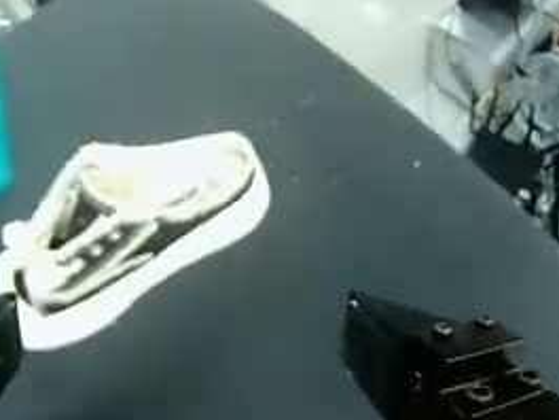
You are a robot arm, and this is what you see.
The spot at (543, 77): less than 220 centimeters from camera? Answer in JSON.
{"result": true}

Camera distance of the shoe at (138, 223) (cm)? A rough figure will do. Answer in JSON.
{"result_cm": 29}

how much further back is the spot at (37, 83) compared to the spot at (473, 368)
Answer in cm. A rough figure will do. Answer in JSON.
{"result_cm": 47}

Using depth, how far is the shoe at (138, 223) from the spot at (543, 77) (cm)? A rough figure will do. Answer in JSON.
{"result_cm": 100}

Which is the closer of the two, the spot at (81, 5) or the spot at (318, 194)? Answer in JSON.
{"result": "spot at (318, 194)"}

How far from the camera would you say the spot at (418, 113) is (cm)? A rough figure will do. Answer in JSON.
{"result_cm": 120}

Distance of the spot at (87, 285) from the lens (cm)? A rough figure will do. Answer in JSON.
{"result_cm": 30}

Give me the direct distance from the spot at (87, 285) to the spot at (37, 83). Answer in cm. A rough figure will do. Answer in JSON.
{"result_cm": 40}

